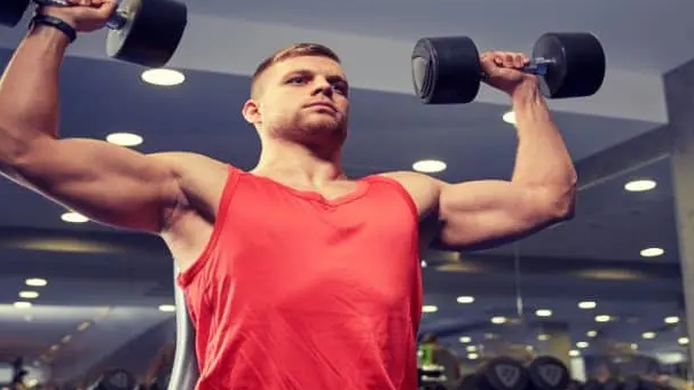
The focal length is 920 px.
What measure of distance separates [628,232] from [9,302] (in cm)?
368

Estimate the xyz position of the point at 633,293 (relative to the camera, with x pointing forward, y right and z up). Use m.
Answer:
(5.35, 1.67, -0.57)

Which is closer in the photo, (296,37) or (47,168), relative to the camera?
(47,168)

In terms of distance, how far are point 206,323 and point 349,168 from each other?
11.3 ft

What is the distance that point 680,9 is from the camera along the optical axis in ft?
10.9

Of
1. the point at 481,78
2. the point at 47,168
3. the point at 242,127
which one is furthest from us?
the point at 242,127

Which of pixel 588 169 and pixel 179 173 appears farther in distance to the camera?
pixel 588 169

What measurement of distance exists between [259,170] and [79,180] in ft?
1.05

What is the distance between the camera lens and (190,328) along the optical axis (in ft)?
4.16

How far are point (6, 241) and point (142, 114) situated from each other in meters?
2.26

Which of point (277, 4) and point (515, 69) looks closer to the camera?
point (515, 69)

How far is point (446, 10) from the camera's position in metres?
3.29

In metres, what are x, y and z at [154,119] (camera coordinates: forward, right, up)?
(3.82, -0.80, 0.31)

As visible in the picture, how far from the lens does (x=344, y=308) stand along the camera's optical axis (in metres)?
1.12

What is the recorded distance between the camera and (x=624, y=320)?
215 inches

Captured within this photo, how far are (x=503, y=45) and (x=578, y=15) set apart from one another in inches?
13.8

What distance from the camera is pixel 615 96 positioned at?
3873mm

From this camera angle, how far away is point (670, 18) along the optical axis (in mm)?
3399

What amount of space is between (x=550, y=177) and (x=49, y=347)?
4641 mm

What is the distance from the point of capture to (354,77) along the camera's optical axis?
11.4 ft

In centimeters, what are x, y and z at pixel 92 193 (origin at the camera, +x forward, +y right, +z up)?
(113, -31, 0)

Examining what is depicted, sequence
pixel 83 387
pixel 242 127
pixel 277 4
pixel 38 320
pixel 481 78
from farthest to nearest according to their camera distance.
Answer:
pixel 38 320 → pixel 83 387 → pixel 242 127 → pixel 277 4 → pixel 481 78

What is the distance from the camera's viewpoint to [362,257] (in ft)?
3.82
